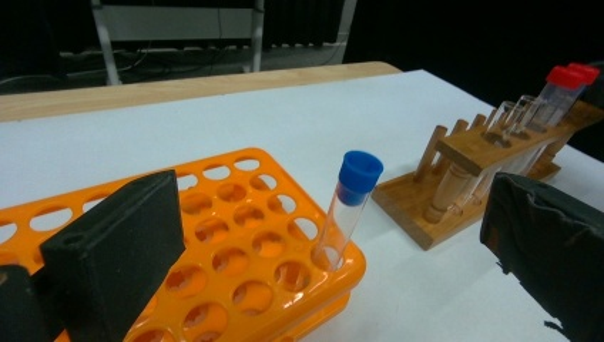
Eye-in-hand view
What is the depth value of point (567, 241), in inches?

Point (567, 241) sits about 2.4 inches away.

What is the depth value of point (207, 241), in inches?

Point (207, 241) sits about 6.6 inches away.

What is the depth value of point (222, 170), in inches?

Point (222, 170) sits about 9.5 inches away.

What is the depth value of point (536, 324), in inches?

Point (536, 324) sits about 8.2 inches away.

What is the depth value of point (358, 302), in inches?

Point (358, 302) sits about 7.9 inches away.

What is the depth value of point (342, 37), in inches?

Point (342, 37) sits about 106.7 inches away.

